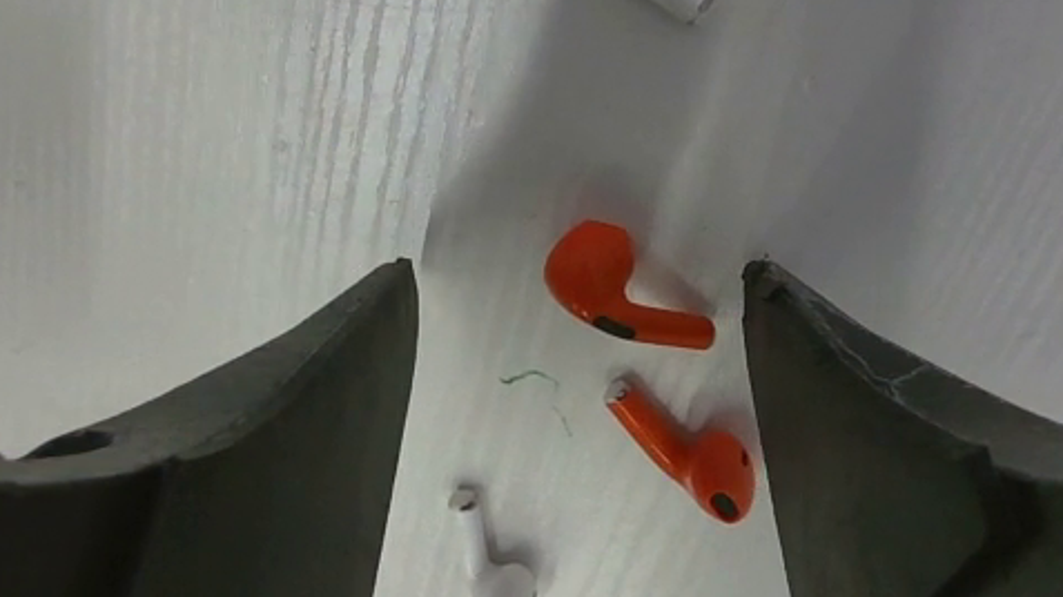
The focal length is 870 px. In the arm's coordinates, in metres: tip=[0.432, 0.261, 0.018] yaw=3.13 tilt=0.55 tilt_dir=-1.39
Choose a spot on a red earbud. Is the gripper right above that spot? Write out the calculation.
Red earbud: pixel (593, 261)
Where the gripper would land: (579, 279)
Gap right in the picture: about 0.002 m
Gap up in the picture: about 0.004 m
Picture right, in the arm's axes = (cos(yaw), sin(yaw)) = (cos(3.13), sin(3.13)) = (-1.000, 0.012)
Picture up, in the arm's axes = (-sin(yaw), cos(yaw)) = (-0.012, -1.000)
Move = gap right * picture right + gap up * picture up = 0.002 * (-1.000, 0.012) + 0.004 * (-0.012, -1.000) = (-0.002, -0.004) m
New position = tip + move = (0.432, 0.261) + (-0.002, -0.004) = (0.430, 0.257) m
Distance to move = sqrt((-0.002)^2 + (-0.004)^2) = 0.004 m
Lined up (within 0.02 m)? 0.004 < 0.02, so yes
